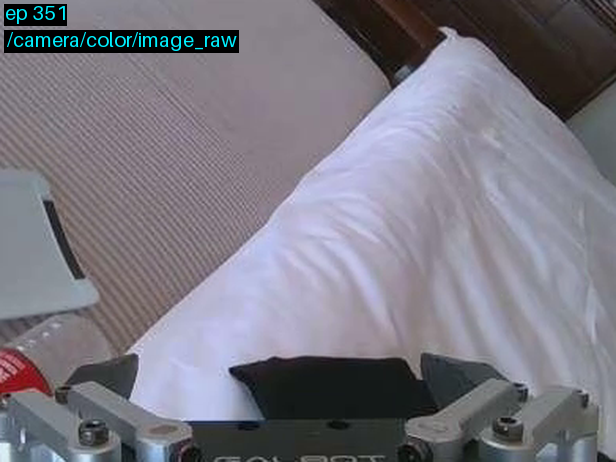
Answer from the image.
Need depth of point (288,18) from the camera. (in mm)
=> About 1316 mm.
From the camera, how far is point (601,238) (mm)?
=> About 1038 mm.
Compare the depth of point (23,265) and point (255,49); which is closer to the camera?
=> Point (23,265).
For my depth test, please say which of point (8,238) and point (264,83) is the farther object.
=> Point (264,83).
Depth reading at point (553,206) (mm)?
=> About 999 mm.
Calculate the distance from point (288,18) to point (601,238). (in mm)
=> About 741 mm.
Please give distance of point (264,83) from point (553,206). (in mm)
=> About 495 mm.
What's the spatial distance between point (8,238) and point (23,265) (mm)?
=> About 27 mm.
